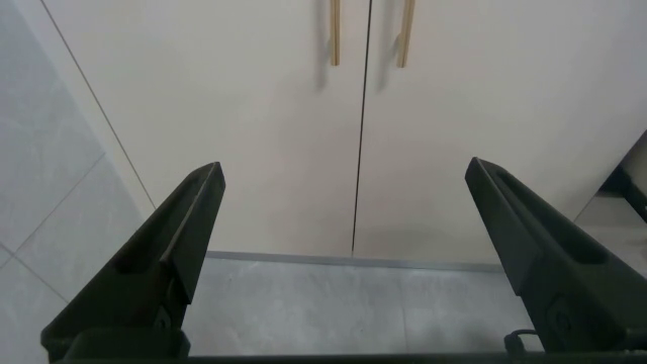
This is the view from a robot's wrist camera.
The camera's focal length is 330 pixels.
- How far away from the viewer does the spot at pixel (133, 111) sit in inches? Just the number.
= 19.2
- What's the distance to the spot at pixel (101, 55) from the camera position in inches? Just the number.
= 16.9
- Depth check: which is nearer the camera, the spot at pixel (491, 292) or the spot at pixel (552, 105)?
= spot at pixel (552, 105)
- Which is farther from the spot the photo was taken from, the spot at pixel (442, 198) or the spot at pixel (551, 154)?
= spot at pixel (442, 198)
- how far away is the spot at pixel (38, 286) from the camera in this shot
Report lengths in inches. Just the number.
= 17.3
